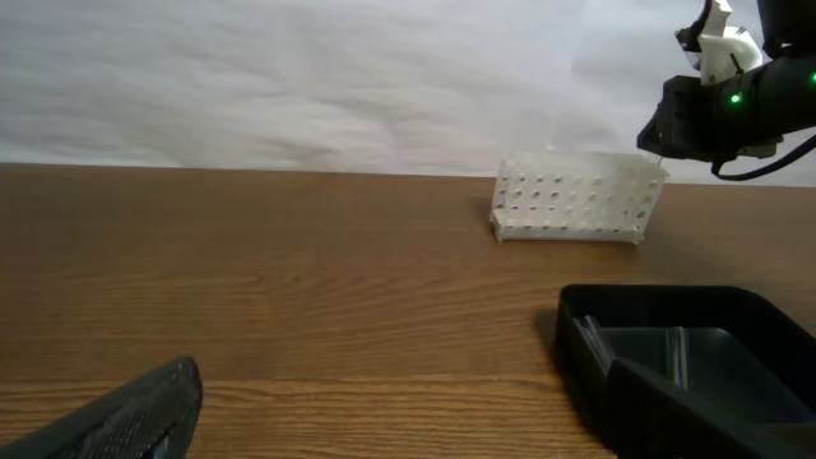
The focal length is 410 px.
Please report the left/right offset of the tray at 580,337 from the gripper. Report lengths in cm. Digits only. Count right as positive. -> 13
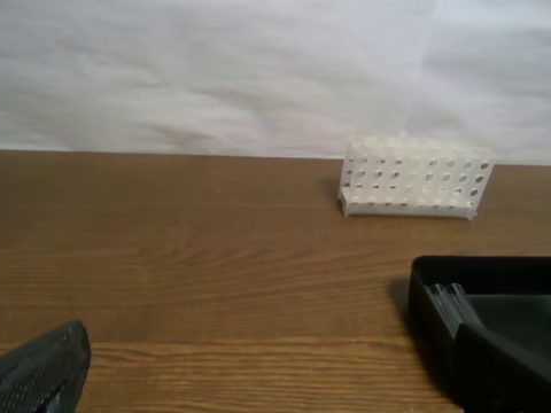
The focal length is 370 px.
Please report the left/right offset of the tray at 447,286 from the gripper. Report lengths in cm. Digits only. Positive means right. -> 17
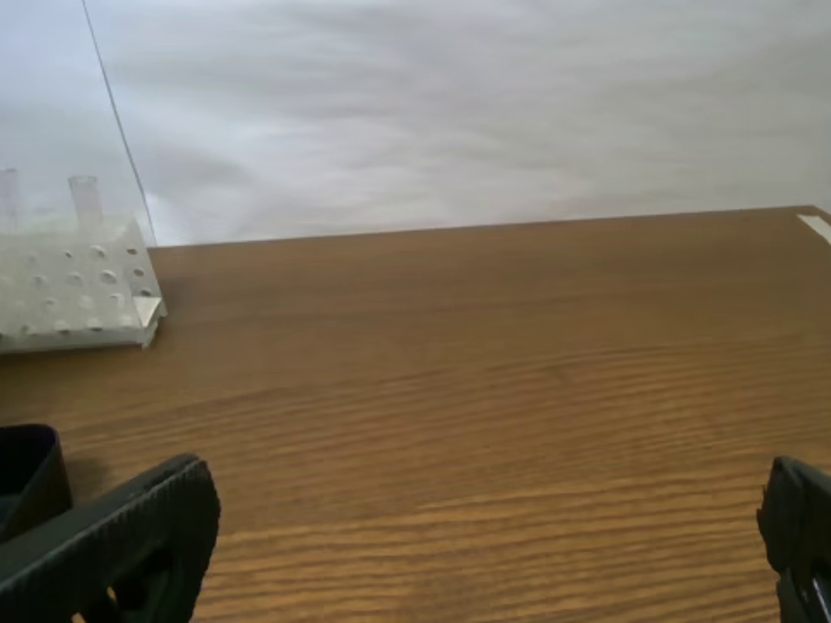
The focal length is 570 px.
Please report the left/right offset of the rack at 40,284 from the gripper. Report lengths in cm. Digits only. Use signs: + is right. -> -34
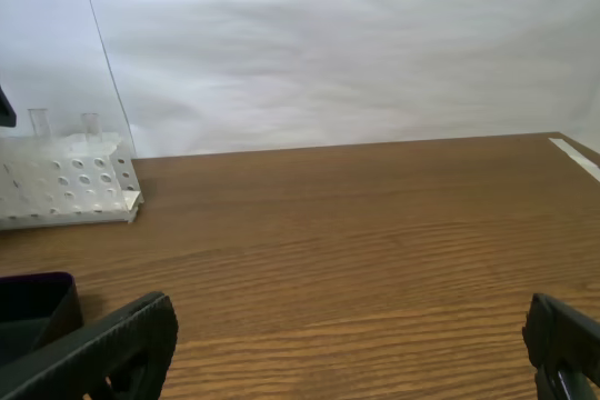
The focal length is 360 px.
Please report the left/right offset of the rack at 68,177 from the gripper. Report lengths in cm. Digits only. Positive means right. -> -33
